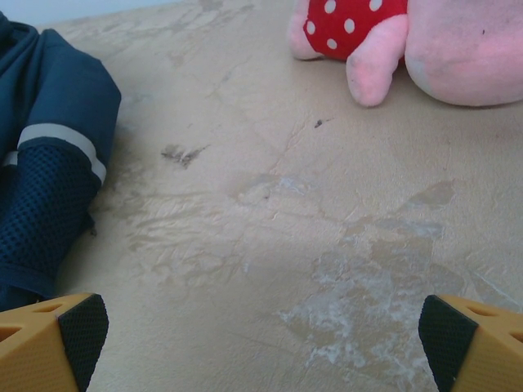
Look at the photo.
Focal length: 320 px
Question: is the gripper right of the red dotted dress located at column 346, row 26
Reply YES or NO.
Answer: NO

Question: Along the gripper's pointing direction, would the red dotted dress located at column 346, row 26 lie beyond a 10 centimeters advance? Reply YES or NO.
Answer: YES

